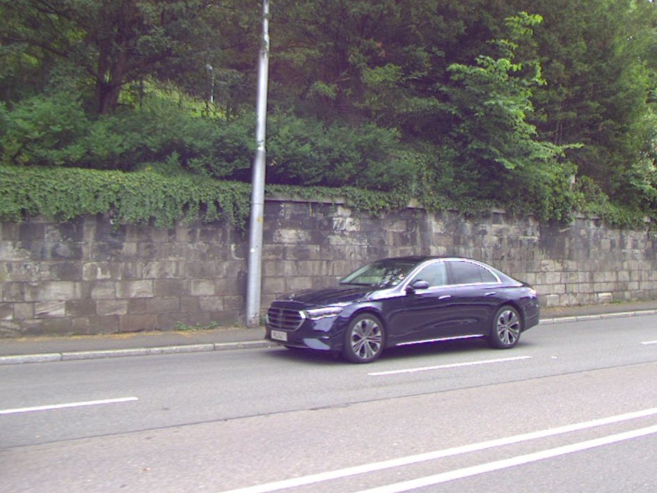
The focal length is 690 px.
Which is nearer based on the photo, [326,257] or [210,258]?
[210,258]

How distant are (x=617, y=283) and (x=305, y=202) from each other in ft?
37.8

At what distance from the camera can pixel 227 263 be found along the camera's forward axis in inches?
497

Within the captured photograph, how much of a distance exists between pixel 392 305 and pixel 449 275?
1705 millimetres

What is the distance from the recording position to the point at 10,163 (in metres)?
10.3

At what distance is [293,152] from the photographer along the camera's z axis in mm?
13257

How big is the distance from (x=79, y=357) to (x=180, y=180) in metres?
3.76

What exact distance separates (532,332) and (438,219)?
456 cm

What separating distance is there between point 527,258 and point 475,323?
24.8 feet

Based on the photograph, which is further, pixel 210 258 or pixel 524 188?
pixel 524 188

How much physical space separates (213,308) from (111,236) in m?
2.26

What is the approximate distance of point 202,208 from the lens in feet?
40.1

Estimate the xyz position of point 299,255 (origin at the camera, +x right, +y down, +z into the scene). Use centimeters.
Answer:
(-59, 18, 1356)

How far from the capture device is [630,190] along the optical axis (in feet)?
67.6

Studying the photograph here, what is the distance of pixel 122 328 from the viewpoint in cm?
1125

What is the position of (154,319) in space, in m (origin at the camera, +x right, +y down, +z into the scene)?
(-3.01, 1.22, 11.68)

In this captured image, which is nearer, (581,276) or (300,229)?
(300,229)

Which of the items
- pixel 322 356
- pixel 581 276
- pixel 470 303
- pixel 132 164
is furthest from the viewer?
pixel 581 276

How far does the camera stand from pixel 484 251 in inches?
669

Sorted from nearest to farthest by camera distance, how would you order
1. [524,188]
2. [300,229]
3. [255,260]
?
[255,260]
[300,229]
[524,188]

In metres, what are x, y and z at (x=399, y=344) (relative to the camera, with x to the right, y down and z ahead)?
(1.02, 1.36, 10.01)

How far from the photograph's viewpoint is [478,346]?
11.1 metres

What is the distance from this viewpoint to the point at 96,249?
440 inches
